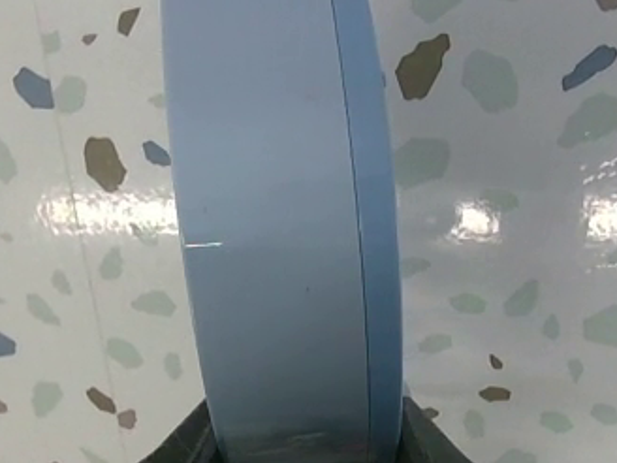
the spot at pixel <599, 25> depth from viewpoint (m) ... 0.21
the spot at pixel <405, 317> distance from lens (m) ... 0.25
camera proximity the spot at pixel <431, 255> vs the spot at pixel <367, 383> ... spot at pixel <367, 383>
